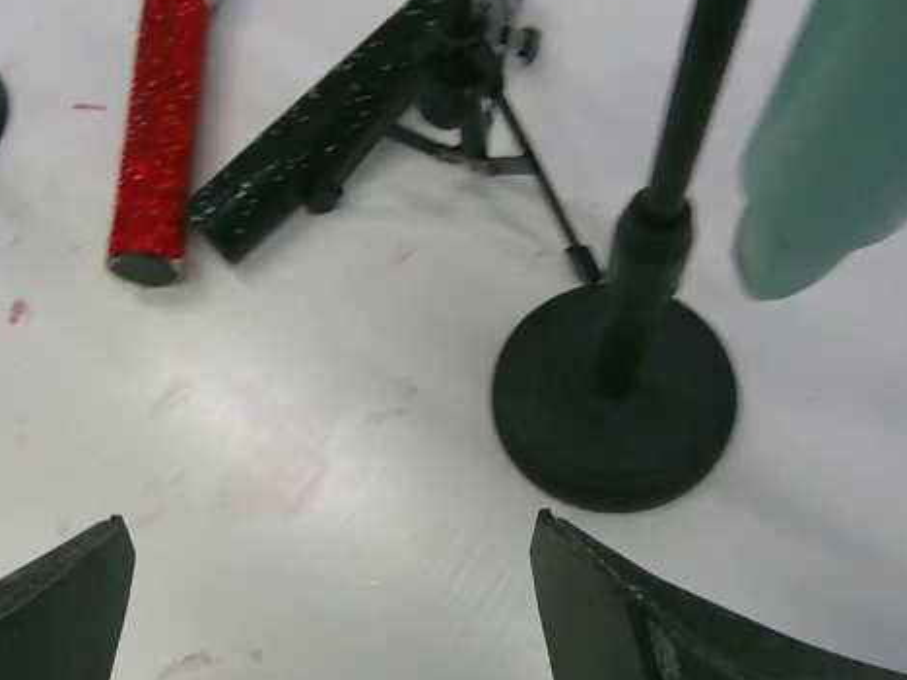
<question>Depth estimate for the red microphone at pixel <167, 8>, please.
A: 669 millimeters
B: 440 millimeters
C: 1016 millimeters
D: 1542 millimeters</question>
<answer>B: 440 millimeters</answer>
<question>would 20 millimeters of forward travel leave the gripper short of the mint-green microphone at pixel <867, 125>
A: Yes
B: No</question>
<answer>A: Yes</answer>
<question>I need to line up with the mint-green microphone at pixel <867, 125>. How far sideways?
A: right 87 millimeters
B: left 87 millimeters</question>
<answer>A: right 87 millimeters</answer>
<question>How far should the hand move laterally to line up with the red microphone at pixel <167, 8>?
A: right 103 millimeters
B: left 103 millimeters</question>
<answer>B: left 103 millimeters</answer>
